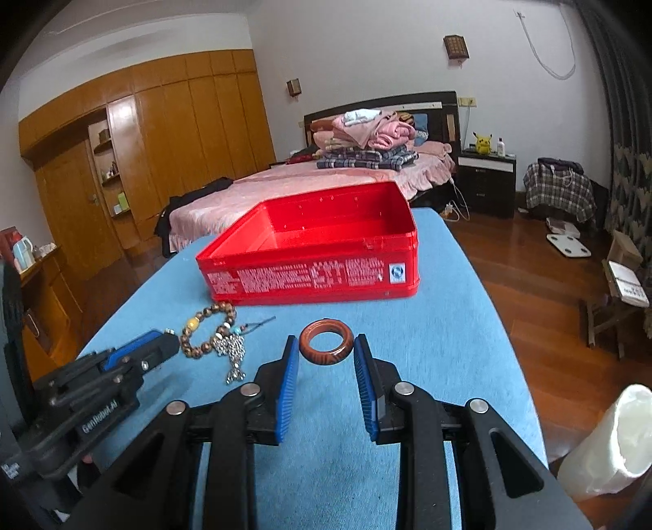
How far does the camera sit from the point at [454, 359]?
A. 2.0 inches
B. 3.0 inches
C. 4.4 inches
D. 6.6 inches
D.
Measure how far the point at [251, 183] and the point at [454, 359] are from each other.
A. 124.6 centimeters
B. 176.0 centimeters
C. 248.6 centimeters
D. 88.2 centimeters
B.
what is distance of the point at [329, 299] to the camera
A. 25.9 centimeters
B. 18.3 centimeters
A.
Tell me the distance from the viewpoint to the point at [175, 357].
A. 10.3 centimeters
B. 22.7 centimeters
B.
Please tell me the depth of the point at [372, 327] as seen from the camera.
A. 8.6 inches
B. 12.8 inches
A.
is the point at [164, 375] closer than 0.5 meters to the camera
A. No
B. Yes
B.
